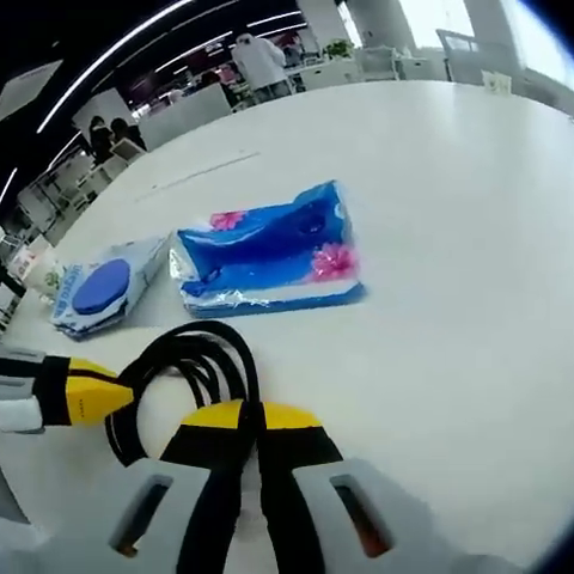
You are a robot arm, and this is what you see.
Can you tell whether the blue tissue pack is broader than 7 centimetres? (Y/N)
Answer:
Y
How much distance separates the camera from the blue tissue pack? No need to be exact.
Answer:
18 centimetres
